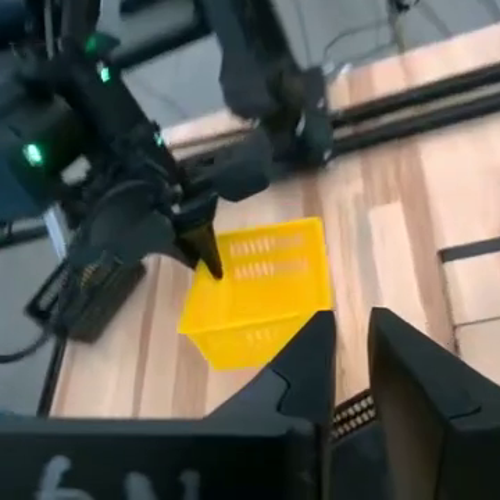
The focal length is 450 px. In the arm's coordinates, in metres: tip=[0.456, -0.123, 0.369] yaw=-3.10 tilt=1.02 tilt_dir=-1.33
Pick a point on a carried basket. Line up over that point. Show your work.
Carried basket: at (256, 292)
Where the gripper would land: below the picture
Error right in the picture: about -0.149 m
Error up in the picture: about 0.184 m
Picture right, in the arm's axes = (cos(yaw), sin(yaw)) = (cos(-3.10), sin(-3.10)) = (-0.999, -0.042)
Picture up, in the arm's axes = (-sin(yaw), cos(yaw)) = (0.042, -0.999)
Move = error right * picture right + error up * picture up = -0.149 * (-0.999, -0.042) + 0.184 * (0.042, -0.999) = (0.157, -0.178) m
Goal = tip + move = (0.456, -0.123) + (0.157, -0.178) = (0.613, -0.301) m
Length of the move = sqrt(0.157^2 + (-0.178)^2) = 0.237 m
Lined up already (within 0.02 m)? 0.237 >= 0.02, so no
